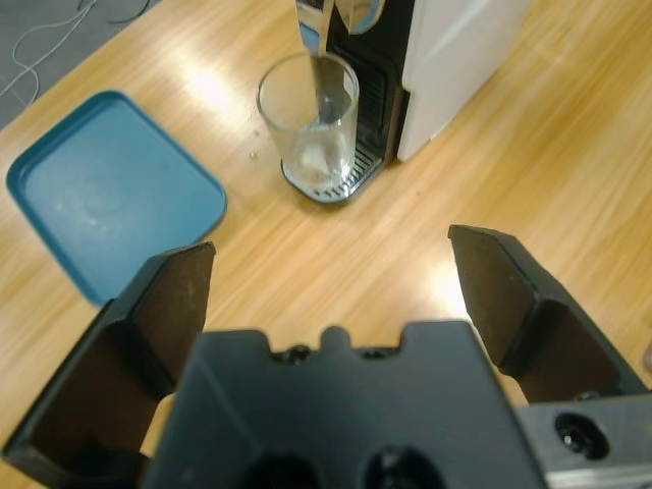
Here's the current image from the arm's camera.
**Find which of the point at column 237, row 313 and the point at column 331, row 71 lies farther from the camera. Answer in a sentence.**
Ranking the point at column 237, row 313 and the point at column 331, row 71 by depth, the farther comes out as the point at column 237, row 313.

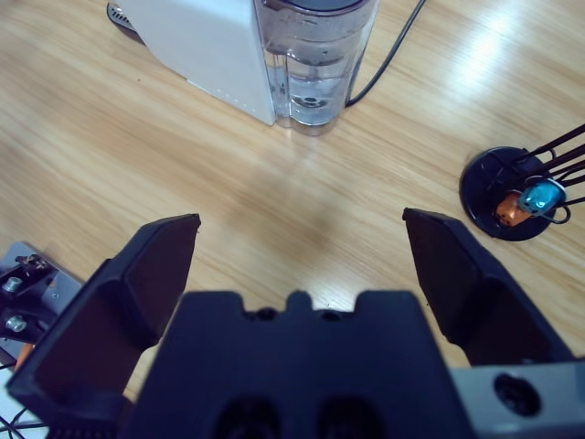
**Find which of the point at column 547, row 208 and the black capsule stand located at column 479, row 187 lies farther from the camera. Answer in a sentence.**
Ranking the point at column 547, row 208 and the black capsule stand located at column 479, row 187 by depth, the farther comes out as the black capsule stand located at column 479, row 187.

